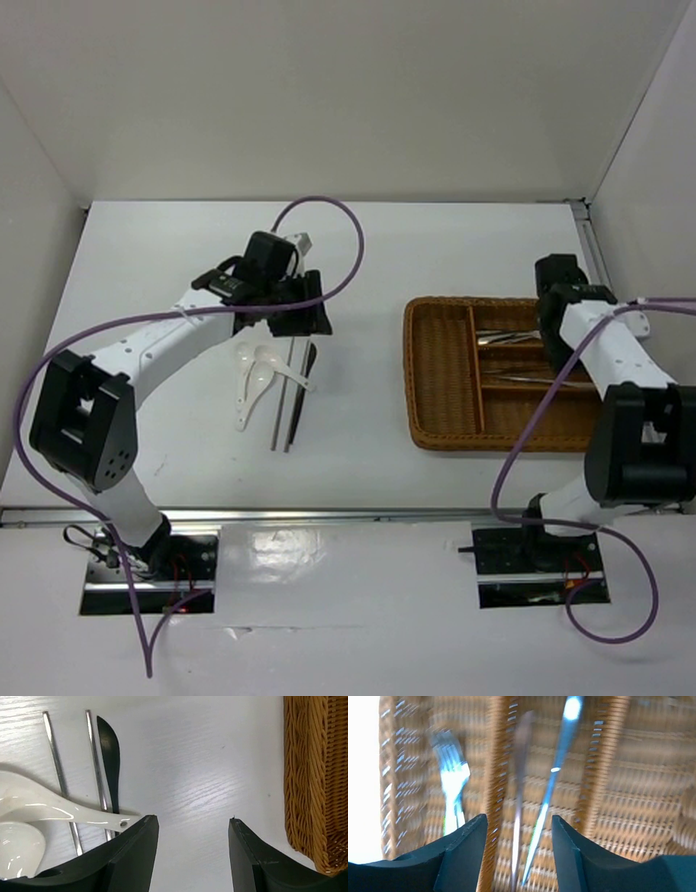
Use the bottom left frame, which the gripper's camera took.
- Is the fingertip distance to the tray seen at (x=302, y=760) shorter than 300 millimetres? True or false?
- true
